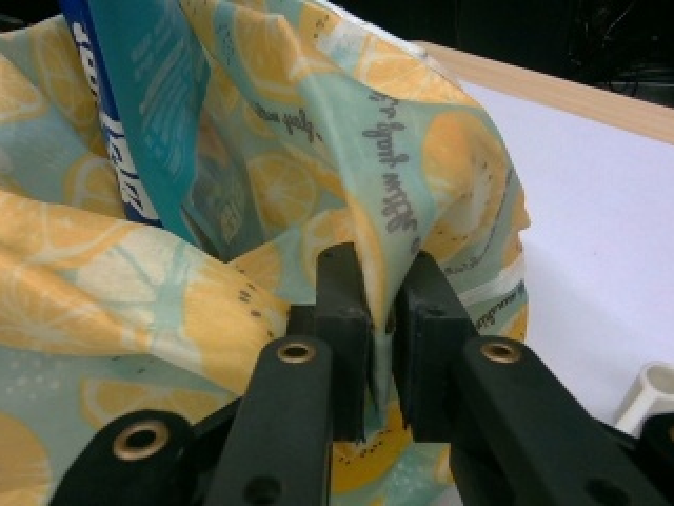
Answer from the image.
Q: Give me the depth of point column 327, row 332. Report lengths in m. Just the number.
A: 0.077
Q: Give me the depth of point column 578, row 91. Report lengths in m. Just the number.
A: 0.444
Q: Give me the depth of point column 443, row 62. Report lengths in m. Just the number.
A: 0.524
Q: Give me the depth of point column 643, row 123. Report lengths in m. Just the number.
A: 0.391
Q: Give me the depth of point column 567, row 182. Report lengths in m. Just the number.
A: 0.325
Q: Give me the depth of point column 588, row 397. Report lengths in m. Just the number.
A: 0.214
